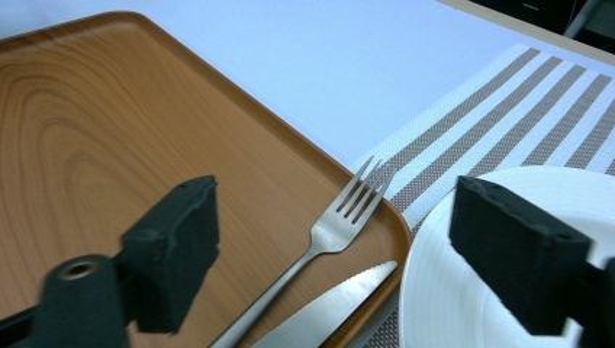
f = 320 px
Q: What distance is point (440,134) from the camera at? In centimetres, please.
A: Estimated at 24.9 cm.
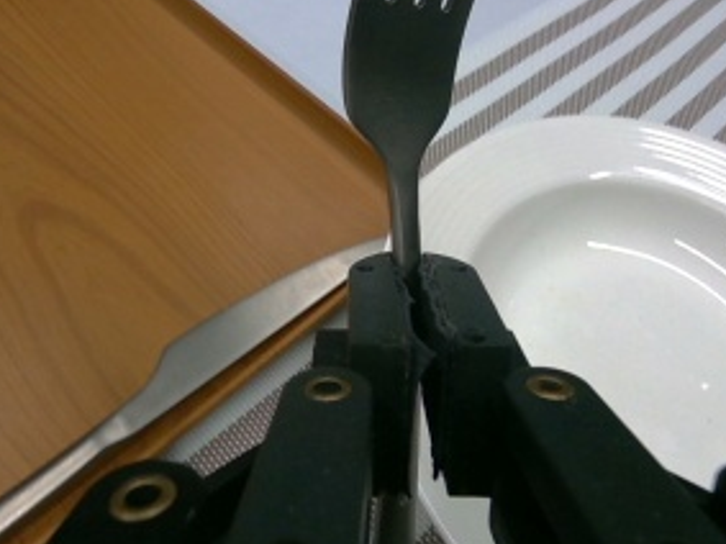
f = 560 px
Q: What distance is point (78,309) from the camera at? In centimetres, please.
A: Estimated at 19.9 cm.
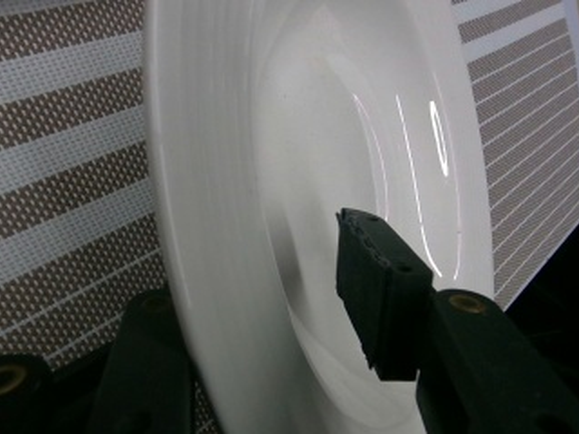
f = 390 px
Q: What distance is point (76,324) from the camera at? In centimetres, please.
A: Estimated at 11.1 cm.
